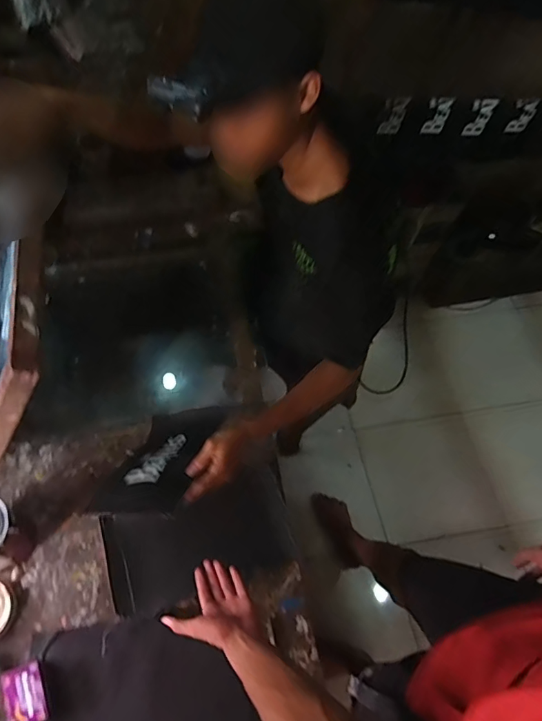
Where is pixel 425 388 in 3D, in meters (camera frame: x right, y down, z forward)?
(0.552, 0.109, 1.743)

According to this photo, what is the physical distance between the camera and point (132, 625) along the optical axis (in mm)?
768

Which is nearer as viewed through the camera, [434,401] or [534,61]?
[534,61]

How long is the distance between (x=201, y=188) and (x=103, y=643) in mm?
1064

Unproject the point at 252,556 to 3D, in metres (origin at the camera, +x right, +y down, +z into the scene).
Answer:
(-0.038, 0.375, 0.851)

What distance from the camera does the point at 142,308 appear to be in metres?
1.224

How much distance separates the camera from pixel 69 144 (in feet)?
3.635

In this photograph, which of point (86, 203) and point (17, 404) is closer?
point (17, 404)

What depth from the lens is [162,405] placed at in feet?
4.162

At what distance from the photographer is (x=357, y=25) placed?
1183 mm

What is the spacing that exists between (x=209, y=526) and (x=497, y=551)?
1074mm

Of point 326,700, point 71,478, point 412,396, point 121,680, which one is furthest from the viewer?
point 412,396

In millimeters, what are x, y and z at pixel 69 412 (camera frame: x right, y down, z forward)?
(-540, 141, 1163)

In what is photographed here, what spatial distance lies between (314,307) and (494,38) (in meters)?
0.765

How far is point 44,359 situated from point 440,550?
1.322 meters

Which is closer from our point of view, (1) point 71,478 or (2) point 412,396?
(1) point 71,478

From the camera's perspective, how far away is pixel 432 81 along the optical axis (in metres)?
1.330

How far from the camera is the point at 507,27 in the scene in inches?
47.48

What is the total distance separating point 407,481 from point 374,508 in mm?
159

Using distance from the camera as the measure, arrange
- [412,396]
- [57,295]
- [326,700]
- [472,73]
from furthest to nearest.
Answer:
[412,396], [472,73], [57,295], [326,700]

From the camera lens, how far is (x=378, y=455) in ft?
5.319

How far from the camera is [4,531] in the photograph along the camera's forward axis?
70.7 cm

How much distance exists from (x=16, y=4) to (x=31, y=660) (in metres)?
1.180
